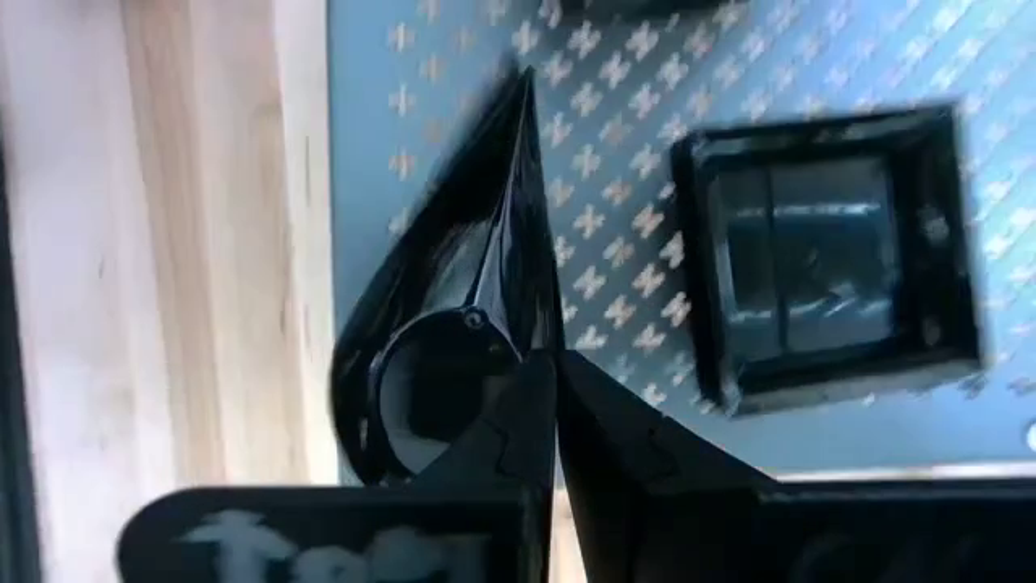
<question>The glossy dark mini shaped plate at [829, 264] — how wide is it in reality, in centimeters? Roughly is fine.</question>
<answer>6 cm.</answer>
